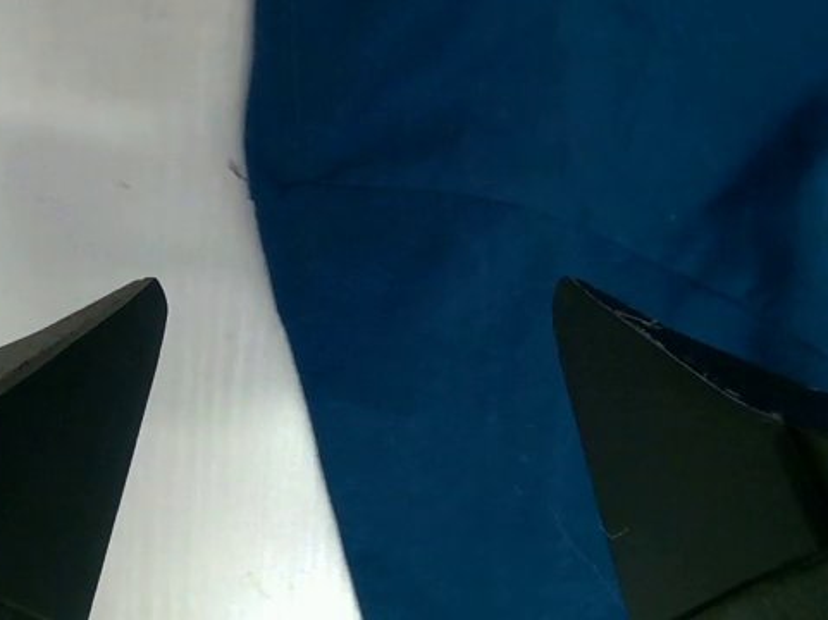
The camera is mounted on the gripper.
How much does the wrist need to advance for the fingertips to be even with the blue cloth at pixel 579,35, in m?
0.091 m.

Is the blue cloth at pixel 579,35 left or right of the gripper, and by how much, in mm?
Right by 68 mm.

